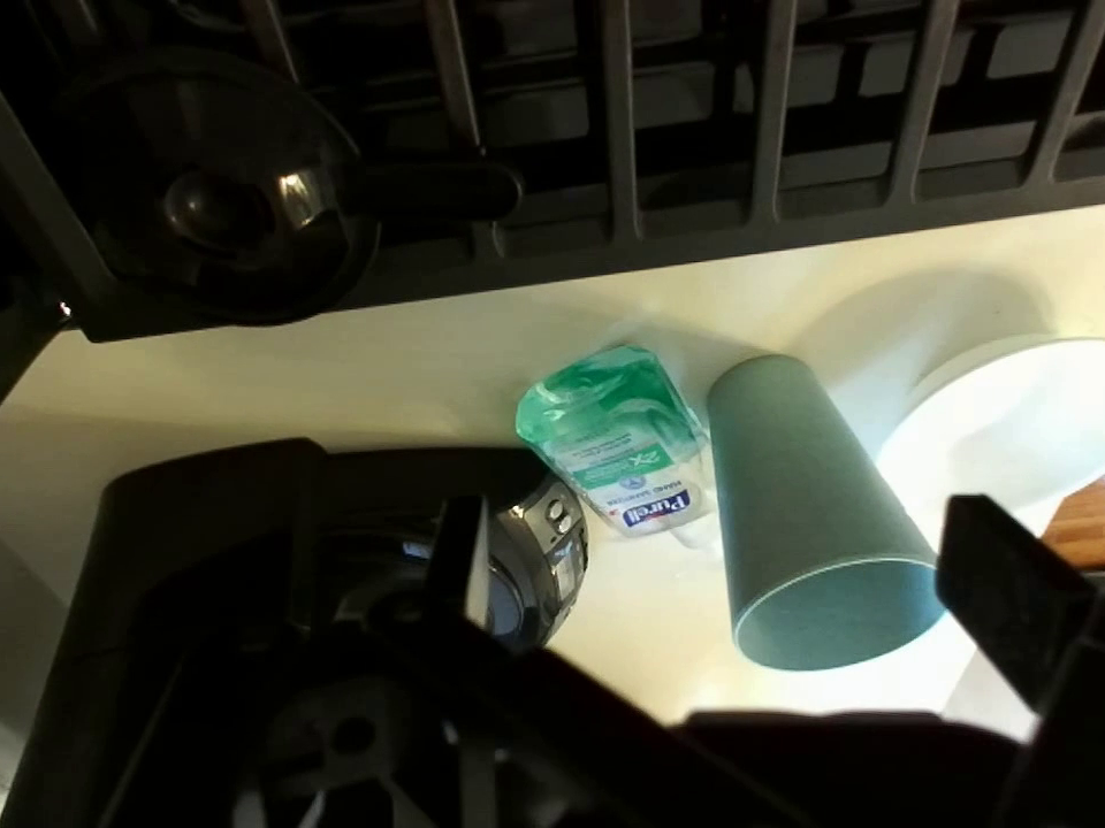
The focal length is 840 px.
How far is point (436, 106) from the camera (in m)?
0.298
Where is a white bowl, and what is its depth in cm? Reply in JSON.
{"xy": [1034, 424], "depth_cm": 44.4}
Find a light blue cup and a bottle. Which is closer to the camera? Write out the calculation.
Light blue cup: at (814, 518), depth ≈ 32.5 cm
Bottle: at (615, 442), depth ≈ 38.3 cm
Compare the depths: 32.5 < 38.3
Answer: light blue cup
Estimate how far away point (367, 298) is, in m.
0.321
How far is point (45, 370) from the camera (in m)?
0.375
